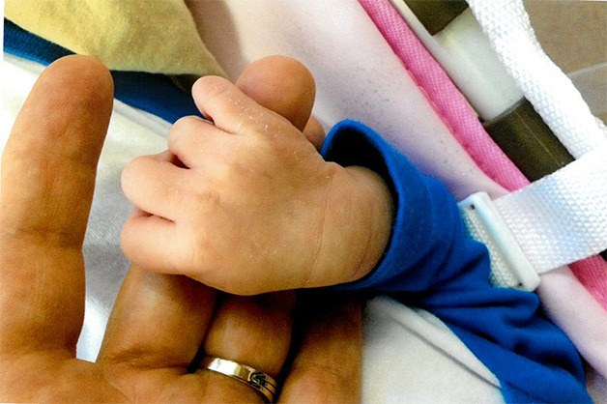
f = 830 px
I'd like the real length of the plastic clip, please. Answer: 28 mm.
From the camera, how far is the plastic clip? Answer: 211 mm.
